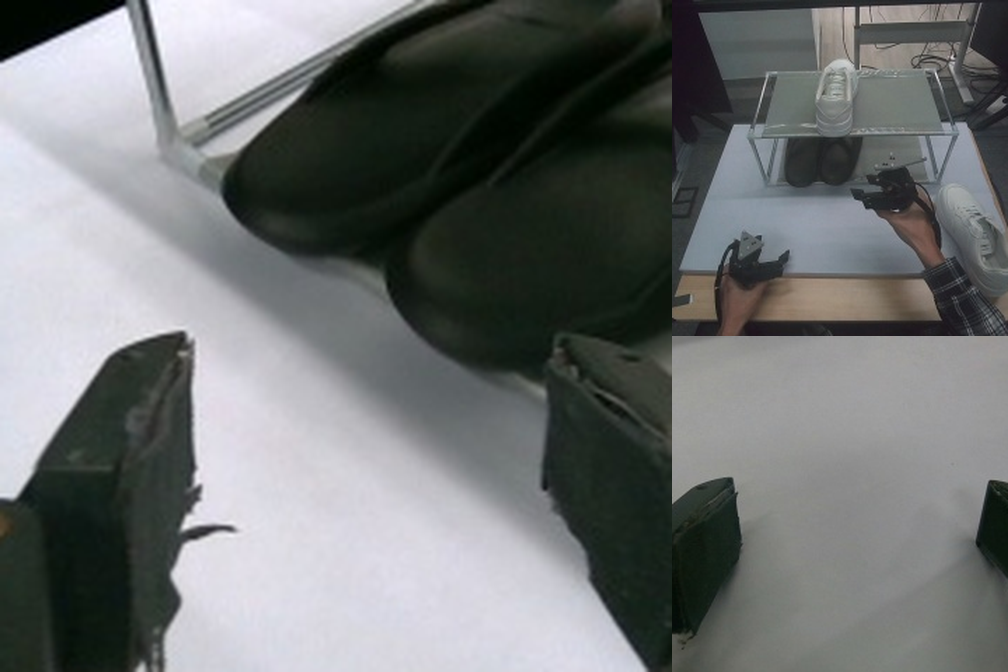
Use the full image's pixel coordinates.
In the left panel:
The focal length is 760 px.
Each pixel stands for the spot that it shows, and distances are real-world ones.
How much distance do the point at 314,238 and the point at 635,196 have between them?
4.97 inches

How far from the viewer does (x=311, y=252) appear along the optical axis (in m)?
0.302

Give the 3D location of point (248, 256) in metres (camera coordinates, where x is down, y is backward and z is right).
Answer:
(-0.036, -0.338, -0.039)

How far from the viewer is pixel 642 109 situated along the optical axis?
13.09 inches

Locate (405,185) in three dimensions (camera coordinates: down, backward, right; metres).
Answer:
(-0.060, -0.307, 0.028)

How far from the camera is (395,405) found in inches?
11.12

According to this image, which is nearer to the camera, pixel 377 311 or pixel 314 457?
pixel 314 457

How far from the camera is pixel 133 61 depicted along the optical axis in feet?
1.487

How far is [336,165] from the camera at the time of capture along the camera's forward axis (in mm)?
320

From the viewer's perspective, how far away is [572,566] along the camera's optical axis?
0.790ft

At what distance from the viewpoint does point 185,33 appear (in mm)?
471

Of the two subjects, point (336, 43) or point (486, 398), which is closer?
point (486, 398)

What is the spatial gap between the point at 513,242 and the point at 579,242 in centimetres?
2.4

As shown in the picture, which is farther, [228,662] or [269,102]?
[269,102]

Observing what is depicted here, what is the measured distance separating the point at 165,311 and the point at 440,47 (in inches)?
7.17

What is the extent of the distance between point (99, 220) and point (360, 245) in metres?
0.136

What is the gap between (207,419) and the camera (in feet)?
0.928
